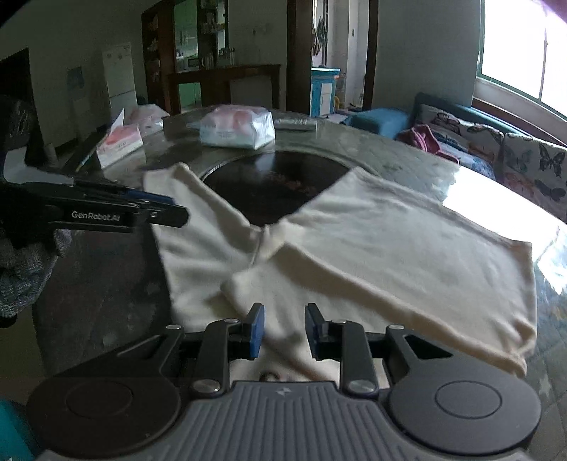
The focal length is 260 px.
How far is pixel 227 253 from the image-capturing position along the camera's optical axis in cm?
22.7

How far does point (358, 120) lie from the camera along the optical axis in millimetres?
1181

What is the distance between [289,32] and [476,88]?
176.3 centimetres

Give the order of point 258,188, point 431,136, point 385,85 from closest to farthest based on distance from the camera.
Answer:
1. point 258,188
2. point 431,136
3. point 385,85

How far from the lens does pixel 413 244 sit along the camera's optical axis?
242 millimetres

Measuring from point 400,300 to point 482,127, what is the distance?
1.734 meters

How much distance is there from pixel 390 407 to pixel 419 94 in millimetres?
2013

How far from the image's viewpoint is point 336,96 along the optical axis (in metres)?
3.559

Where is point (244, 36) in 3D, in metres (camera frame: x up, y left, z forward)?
(2.180, 0.406, 2.070)

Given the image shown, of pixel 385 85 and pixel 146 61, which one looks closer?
pixel 385 85

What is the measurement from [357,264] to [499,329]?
0.473ft

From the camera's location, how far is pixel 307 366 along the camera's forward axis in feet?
0.473

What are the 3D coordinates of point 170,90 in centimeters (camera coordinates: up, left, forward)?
(203.6, 147.5, 277.8)

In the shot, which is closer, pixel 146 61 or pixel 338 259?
pixel 338 259

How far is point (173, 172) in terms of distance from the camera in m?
0.353

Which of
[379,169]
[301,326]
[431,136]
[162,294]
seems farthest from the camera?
[431,136]

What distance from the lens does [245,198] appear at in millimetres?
324

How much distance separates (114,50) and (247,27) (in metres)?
2.424

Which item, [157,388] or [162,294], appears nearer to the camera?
[157,388]

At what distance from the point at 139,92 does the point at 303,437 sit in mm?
5156

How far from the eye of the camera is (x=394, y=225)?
266mm

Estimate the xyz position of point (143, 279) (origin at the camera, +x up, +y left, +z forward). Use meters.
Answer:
(-0.029, 0.125, 0.210)

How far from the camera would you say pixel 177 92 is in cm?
286.4
